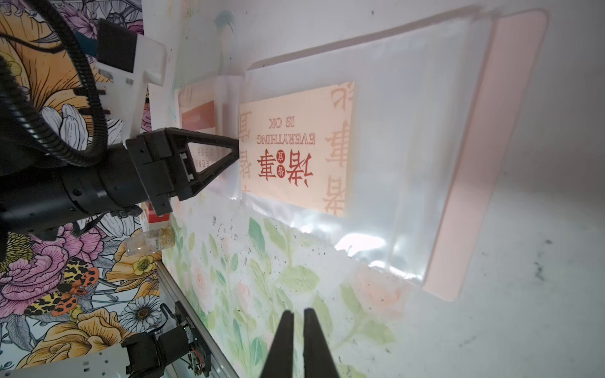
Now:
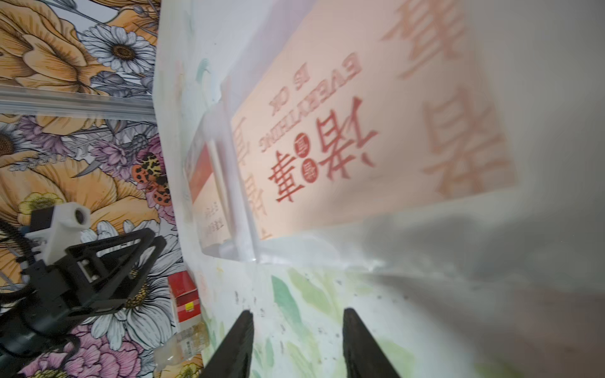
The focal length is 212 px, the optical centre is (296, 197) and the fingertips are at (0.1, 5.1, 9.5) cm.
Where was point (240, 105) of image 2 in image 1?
[251, 101]
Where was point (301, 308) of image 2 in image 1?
[266, 242]
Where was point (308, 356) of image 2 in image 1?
[263, 269]
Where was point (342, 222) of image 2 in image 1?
[290, 204]
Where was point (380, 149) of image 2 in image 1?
[311, 182]
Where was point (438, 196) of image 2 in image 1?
[324, 210]
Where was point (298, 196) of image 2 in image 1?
[271, 180]
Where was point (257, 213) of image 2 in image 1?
[244, 175]
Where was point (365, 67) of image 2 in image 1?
[316, 144]
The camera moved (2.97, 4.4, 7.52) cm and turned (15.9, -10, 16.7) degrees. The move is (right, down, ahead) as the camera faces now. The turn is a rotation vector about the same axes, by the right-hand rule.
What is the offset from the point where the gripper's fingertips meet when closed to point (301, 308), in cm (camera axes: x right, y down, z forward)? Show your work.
In image 1: (266, 242)
Lens distortion: small, but non-square pixels can throw off triangulation
Estimated depth: about 16.7 cm
Right of the camera: about 0.3 cm
Down from the camera: about 8.1 cm
From the fingertips = (right, down, depth) - fingertips = (0.3, 8.1, 16.7) - (0.1, 5.1, 9.5) = (0.2, 3.0, 7.2) cm
Is that point where the fingertips would close? no
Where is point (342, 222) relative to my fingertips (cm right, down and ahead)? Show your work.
In image 1: (290, 204)
Lens distortion: small
Without the rotation = (290, 204) rotated by (-15.9, 10, -16.7) degrees = (339, 261)
Disparity in y = 261 - 222 = 39 px
Pixels from centre = 261 - 197 = 64 px
Depth = (focal length * move down - pixels from centre * move ahead) / disparity = (212 * 4.4 - 64 * 7.52) / 39 = (932.8 - 481.28) / 39 = 451.52 / 39 = 11.6 cm
Right of the camera = (x - centre x) * depth / focal length = (342 - 296) * 11.6 / 212 = 2.5 cm
Down from the camera = (y - centre y) * depth / focal length = (222 - 197) * 11.6 / 212 = 1.4 cm
From the fingertips = (right, down, depth) - fingertips = (2.5, 1.4, 11.6) - (0.1, 5.1, 9.5) = (2.4, -3.7, 2.1) cm
Is that point where the fingertips would close? no
